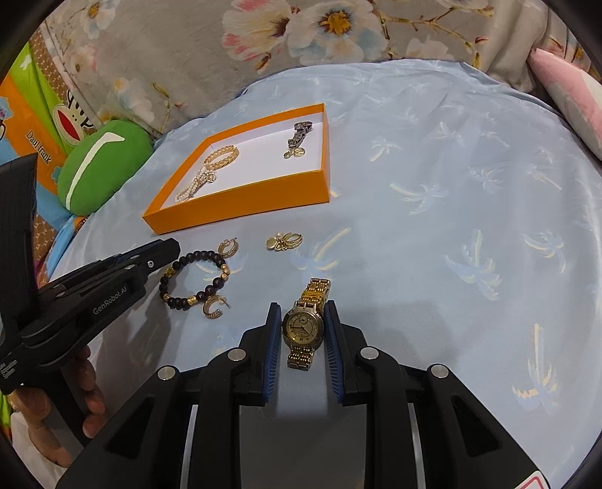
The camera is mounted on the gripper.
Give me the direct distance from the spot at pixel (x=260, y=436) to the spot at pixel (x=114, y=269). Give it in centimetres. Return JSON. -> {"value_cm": 12.0}
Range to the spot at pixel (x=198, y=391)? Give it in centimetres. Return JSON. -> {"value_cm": 6.4}
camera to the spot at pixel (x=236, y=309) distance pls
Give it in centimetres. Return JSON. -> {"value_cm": 14.8}
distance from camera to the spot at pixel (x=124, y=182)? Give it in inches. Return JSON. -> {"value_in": 19.3}
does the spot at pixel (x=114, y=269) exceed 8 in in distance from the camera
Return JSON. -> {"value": false}
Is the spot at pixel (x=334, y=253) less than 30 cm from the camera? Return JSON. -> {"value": true}
